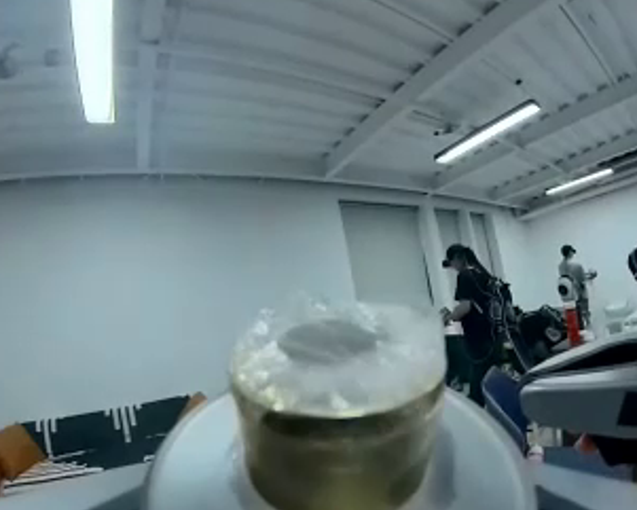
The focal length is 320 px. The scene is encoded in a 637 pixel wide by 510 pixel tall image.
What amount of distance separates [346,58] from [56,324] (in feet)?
10.091

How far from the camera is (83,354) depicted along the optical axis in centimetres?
226.5

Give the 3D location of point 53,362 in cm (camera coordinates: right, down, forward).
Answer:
(-219.3, 80.5, 212.2)

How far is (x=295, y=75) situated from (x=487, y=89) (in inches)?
69.88

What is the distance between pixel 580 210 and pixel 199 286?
6.577 metres

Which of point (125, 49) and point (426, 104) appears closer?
point (125, 49)

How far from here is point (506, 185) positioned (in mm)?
5249

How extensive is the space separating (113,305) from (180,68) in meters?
1.950

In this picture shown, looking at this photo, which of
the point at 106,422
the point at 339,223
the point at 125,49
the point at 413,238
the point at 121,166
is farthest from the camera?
the point at 413,238

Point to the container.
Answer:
(341, 424)

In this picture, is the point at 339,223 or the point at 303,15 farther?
the point at 339,223

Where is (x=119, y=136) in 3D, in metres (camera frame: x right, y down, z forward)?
(-1.715, -1.067, 2.533)

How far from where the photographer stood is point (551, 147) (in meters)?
3.899

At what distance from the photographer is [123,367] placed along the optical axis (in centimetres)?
239.8

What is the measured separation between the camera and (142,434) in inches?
86.40

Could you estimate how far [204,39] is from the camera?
5.998ft

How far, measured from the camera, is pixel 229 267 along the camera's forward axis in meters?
3.112

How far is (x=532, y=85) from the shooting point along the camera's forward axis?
259.3cm
